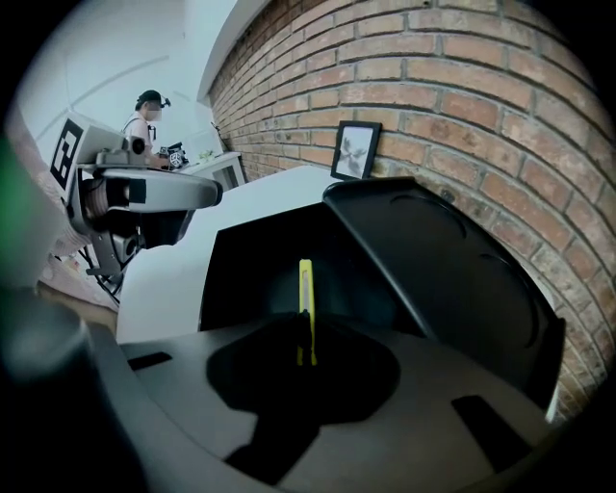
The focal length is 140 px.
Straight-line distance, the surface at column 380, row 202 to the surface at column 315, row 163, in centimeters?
41.9cm
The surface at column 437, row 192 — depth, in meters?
0.235m
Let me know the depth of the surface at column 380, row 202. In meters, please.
0.135m
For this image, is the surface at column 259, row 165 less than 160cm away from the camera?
yes
